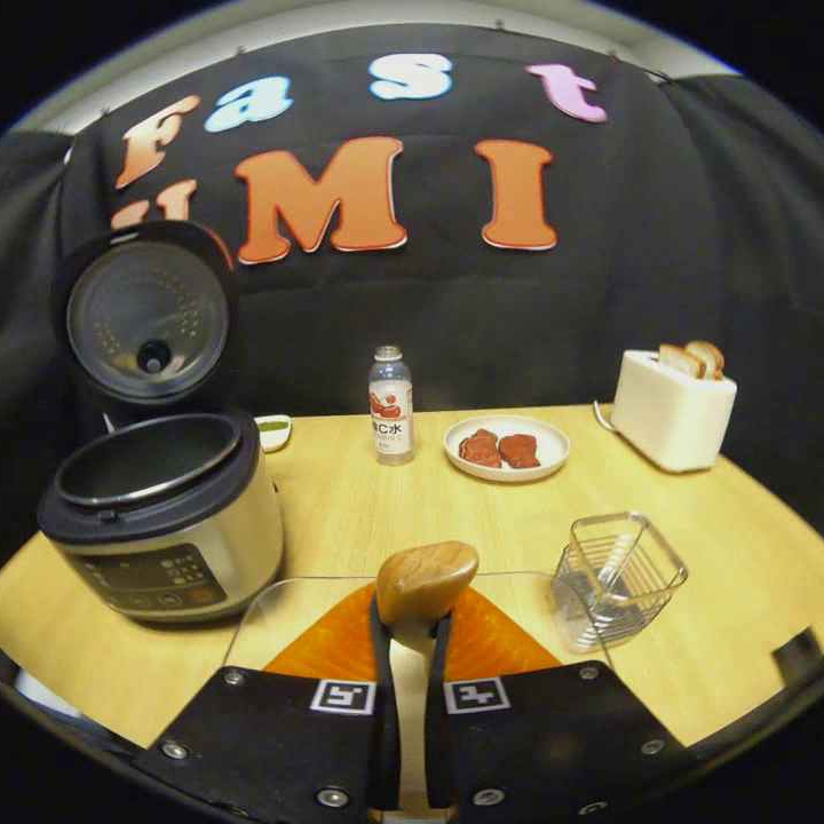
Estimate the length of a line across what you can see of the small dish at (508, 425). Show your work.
Physical size ≈ 21.0 cm
Edge pixels: (444, 448), (569, 448)
Apparent size = 569 − 444 = 125 px
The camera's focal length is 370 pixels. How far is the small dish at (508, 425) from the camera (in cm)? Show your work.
Distance from the camera = focal length × physical size ÷ apparent size = 370 × 21.0 ÷ 125 = 62.2 cm
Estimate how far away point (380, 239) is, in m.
0.657
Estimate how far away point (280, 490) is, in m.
0.513
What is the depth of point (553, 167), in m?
0.562
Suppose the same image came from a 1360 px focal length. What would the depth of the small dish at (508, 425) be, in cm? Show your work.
Distance from the camera = focal length × physical size ÷ apparent size = 1360 × 21.0 ÷ 125 = 228.5 cm
